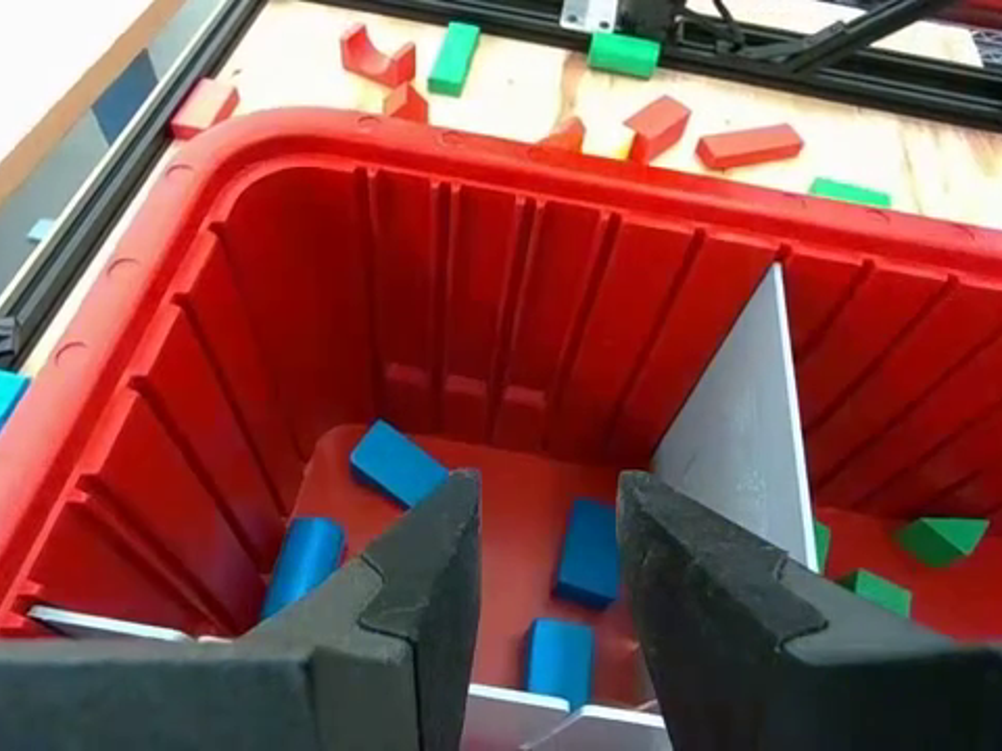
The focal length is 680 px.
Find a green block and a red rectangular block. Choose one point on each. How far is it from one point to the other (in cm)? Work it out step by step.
Green block: at (623, 55), depth ≈ 61.3 cm
Red rectangular block: at (762, 144), depth ≈ 57.2 cm
Difference in the image plane ≈ 14.7 cm
Depth difference = 61.3 − 57.2 = 4.1 cm
Straight-line distance = √(difference in the image plane² + depth difference²) = √(14.7² + 4.1²) = 15.3 cm
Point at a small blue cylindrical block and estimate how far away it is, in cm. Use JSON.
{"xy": [312, 543], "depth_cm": 33.4}
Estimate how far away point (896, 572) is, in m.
0.380
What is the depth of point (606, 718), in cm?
17.1
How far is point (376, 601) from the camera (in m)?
0.064
